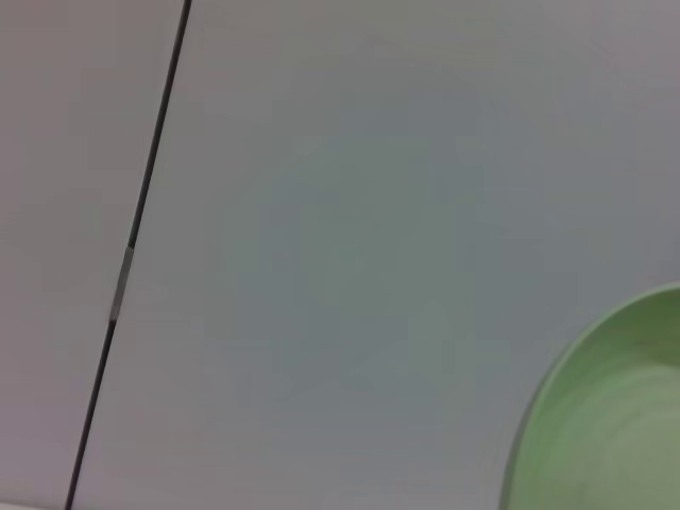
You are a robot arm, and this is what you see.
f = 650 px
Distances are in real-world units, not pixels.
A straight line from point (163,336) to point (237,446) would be 8.3 cm long.
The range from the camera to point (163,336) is 39.5 cm.
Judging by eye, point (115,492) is 39.7 cm from the camera.
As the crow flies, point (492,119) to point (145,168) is 21.8 cm.
